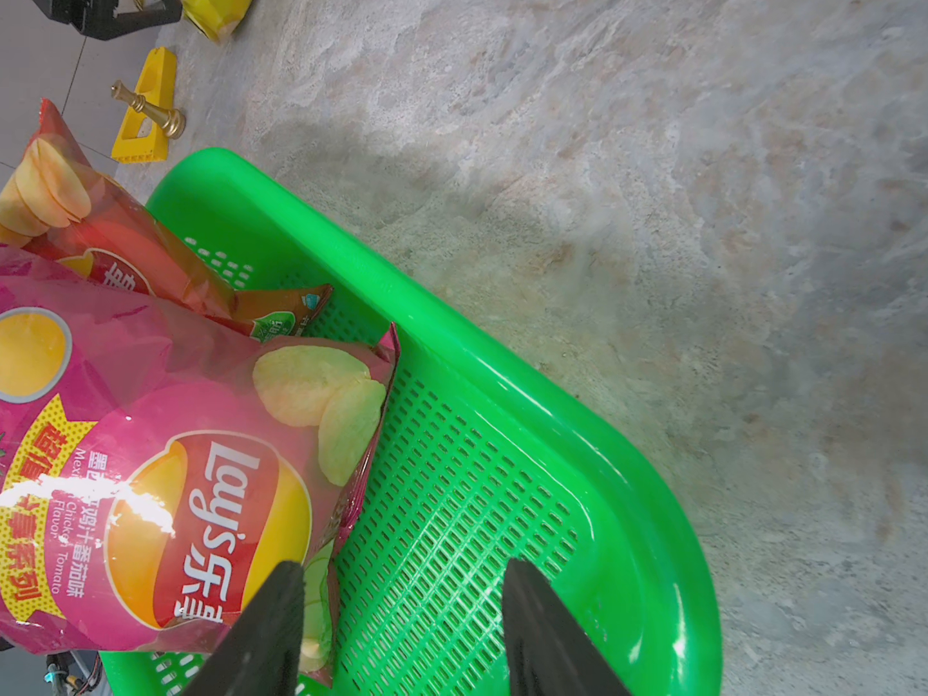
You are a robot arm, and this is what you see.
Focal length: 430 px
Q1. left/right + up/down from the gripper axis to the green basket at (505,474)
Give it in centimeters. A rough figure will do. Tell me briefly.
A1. It's 6 cm right and 9 cm down.

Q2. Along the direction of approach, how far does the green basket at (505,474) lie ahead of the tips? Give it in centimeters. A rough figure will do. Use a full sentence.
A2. Counting only the direction the gripper points, the green basket at (505,474) is ahead of the jaw tips by 13 cm.

